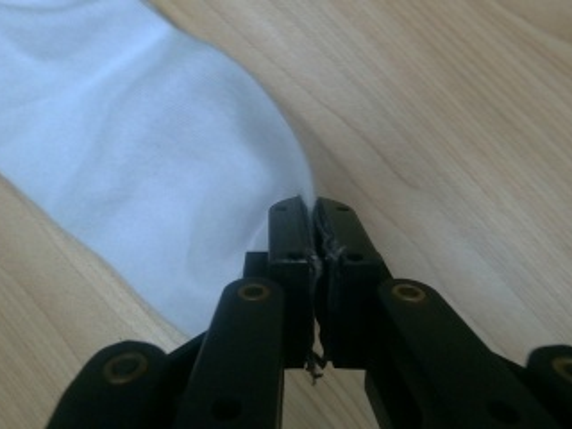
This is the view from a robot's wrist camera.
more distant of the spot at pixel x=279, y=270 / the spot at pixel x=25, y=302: the spot at pixel x=25, y=302
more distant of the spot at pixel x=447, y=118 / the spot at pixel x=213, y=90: the spot at pixel x=447, y=118
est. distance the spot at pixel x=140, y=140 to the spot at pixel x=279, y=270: 8.5 centimeters
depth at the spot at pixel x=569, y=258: 15.4 centimeters
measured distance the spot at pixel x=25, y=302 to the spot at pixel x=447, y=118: 17.9 centimeters
